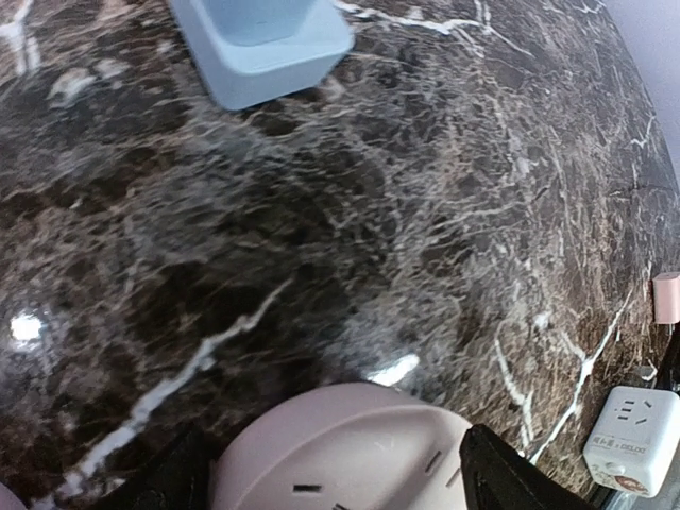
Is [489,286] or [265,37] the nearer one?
[265,37]

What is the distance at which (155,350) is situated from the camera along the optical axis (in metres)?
0.095

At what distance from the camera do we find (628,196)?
0.781 feet

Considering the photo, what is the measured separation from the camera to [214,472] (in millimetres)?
93

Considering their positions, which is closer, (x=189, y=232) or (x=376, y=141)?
(x=189, y=232)

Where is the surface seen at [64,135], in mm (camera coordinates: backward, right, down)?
(-88, -83, -37)

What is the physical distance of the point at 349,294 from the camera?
0.121 meters

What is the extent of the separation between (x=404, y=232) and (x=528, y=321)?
0.085 meters

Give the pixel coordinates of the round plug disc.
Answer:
(340, 452)

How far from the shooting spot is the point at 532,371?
6.25 inches

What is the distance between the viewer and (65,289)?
85 mm

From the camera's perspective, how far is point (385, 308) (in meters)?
0.127

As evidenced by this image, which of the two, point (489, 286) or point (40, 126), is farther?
point (489, 286)

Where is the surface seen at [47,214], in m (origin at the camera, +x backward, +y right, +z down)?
(-0.085, -0.084, -0.012)

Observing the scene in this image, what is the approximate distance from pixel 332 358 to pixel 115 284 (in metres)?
0.072

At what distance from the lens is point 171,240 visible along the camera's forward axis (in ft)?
0.328

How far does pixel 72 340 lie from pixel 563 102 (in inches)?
11.59

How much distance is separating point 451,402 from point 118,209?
0.139 metres
